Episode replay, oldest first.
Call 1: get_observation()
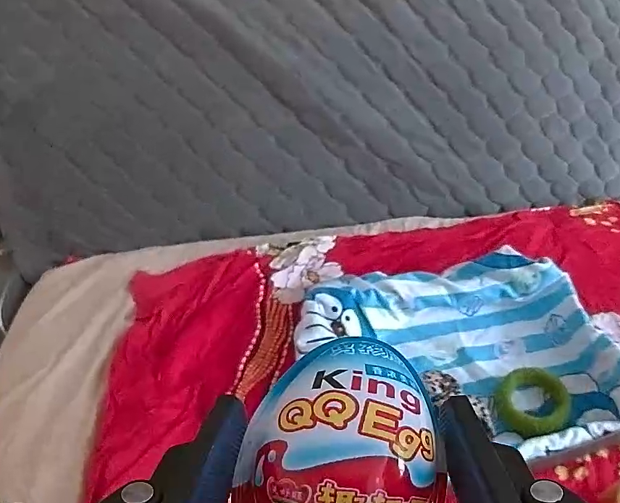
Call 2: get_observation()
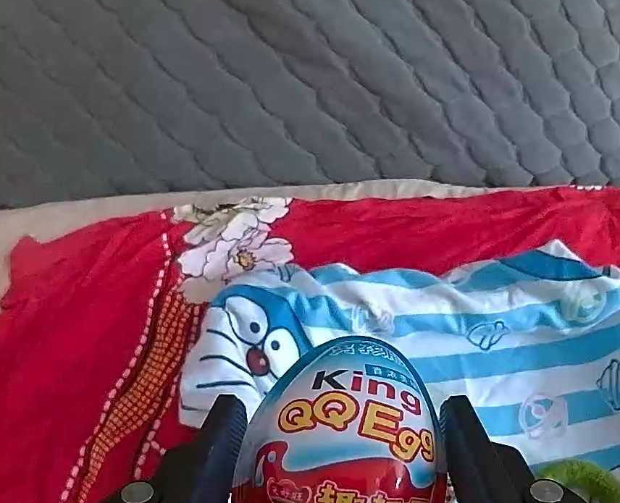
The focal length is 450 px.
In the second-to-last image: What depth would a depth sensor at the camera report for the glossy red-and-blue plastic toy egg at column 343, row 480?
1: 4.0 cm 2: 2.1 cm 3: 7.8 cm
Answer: 3
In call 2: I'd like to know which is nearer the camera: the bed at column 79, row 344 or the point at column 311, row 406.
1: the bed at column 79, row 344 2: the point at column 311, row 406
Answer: 2
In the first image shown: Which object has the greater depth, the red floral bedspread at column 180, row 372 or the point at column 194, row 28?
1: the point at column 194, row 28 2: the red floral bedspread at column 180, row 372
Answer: 1
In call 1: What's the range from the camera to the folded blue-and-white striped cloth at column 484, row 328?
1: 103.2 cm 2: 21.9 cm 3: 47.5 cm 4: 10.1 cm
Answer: 3
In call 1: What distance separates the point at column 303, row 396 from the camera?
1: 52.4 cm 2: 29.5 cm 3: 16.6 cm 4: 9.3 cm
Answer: 4
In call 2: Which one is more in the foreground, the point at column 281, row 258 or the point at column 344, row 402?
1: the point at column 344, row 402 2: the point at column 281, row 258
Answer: 1
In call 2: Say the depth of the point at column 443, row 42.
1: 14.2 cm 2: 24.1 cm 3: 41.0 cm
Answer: 3
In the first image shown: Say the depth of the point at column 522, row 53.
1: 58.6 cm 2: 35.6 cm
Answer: 1
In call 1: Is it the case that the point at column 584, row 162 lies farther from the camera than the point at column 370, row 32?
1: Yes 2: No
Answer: 1
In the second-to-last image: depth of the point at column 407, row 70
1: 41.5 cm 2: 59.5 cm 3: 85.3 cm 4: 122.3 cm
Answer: 2
